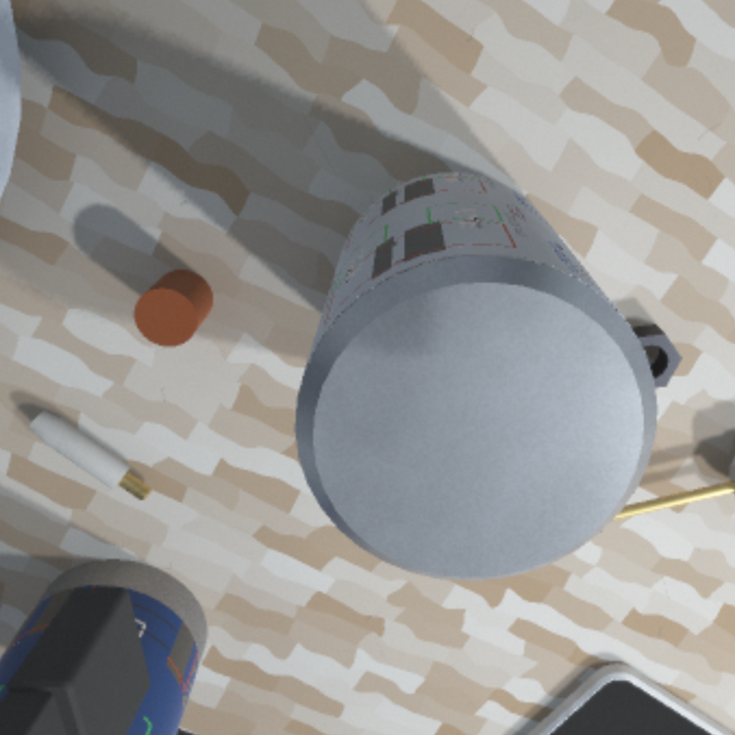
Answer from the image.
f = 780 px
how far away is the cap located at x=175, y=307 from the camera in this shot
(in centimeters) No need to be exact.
24 centimeters

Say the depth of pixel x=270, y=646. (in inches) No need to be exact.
12 inches

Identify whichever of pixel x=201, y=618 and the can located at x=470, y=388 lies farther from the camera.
pixel x=201, y=618

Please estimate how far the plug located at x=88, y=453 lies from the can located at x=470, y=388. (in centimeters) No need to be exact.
17 centimeters

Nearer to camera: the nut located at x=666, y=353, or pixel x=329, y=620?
the nut located at x=666, y=353

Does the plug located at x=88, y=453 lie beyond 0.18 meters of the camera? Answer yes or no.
yes

